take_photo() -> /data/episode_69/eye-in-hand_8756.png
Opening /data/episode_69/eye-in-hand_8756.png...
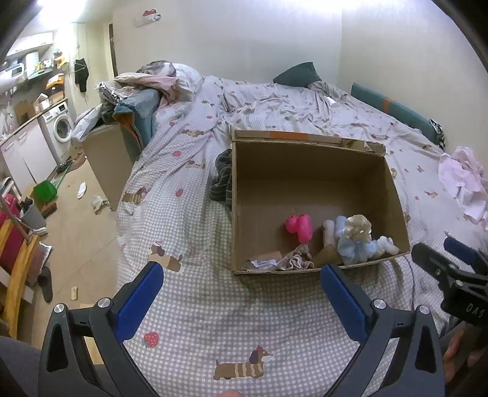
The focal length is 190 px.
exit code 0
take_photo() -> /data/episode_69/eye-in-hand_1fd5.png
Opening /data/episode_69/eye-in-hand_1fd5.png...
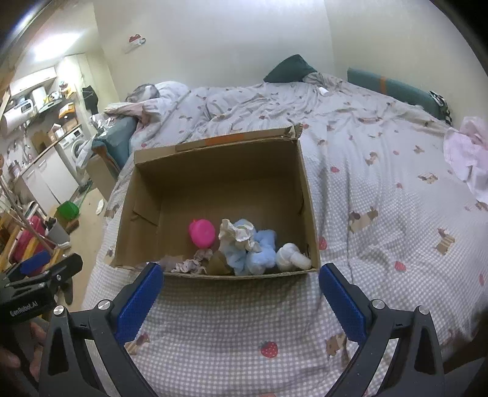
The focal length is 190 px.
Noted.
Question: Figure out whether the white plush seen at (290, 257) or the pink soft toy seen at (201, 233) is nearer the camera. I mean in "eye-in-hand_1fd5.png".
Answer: white plush

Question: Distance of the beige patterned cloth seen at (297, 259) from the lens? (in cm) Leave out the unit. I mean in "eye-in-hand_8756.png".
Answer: 26.2

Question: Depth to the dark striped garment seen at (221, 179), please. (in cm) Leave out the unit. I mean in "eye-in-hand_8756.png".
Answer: 36.7

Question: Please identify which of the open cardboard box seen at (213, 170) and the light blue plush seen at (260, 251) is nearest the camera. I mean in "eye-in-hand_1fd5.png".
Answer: light blue plush

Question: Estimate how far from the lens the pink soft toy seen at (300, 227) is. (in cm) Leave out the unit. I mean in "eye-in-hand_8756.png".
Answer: 28.6

